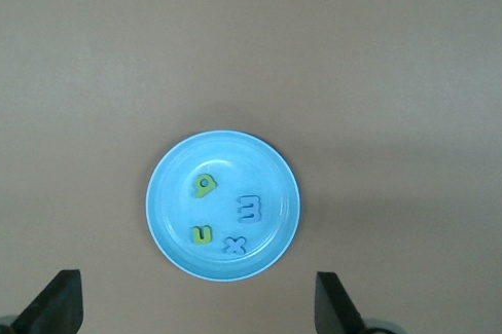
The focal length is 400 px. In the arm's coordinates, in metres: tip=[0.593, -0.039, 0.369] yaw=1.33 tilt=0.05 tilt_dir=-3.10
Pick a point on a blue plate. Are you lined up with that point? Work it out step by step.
Blue plate: at (223, 196)
Spot straight below the gripper: (220, 179)
Offset right in the picture ≈ 0.004 m
Offset up in the picture ≈ -0.023 m
Picture right, in the arm's axes = (cos(yaw), sin(yaw)) = (cos(1.33), sin(1.33)) = (0.238, 0.971)
Picture up, in the arm's axes = (-sin(yaw), cos(yaw)) = (-0.971, 0.238)
Move = offset right * picture right + offset up * picture up = 0.004 * (0.238, 0.971) + (-0.023) * (-0.971, 0.238) = (0.023, -0.002) m
Target = tip + move = (0.593, -0.039) + (0.023, -0.002) = (0.616, -0.041) m
Length of the move = sqrt(0.023^2 + (-0.002)^2) = 0.023 m
Lined up (within 0.02 m)? 0.023 >= 0.02, so no
